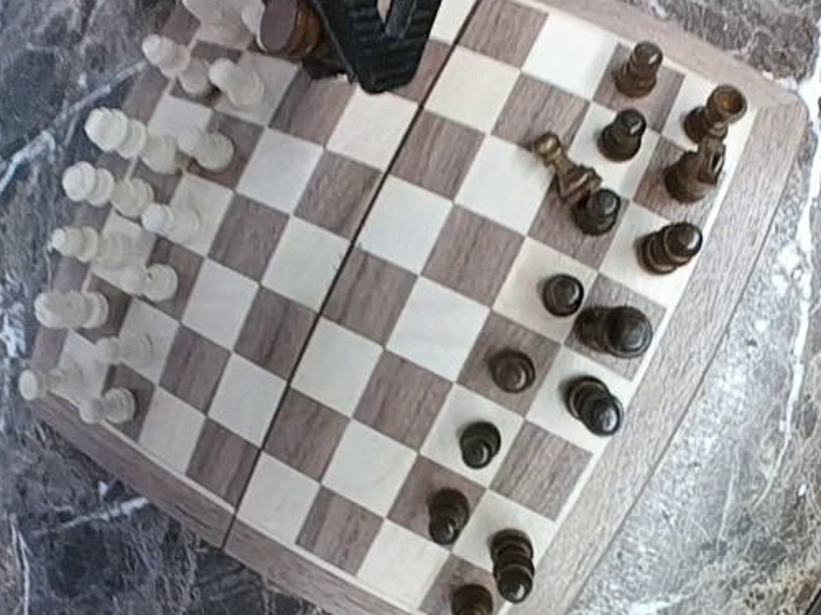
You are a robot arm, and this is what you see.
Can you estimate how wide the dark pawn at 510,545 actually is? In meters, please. That'd be about 0.014 m.
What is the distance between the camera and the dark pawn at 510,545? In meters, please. 0.201 m, roughly.
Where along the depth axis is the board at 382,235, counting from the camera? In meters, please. Around 0.211 m.
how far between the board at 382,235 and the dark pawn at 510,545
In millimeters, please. Close to 126 mm.
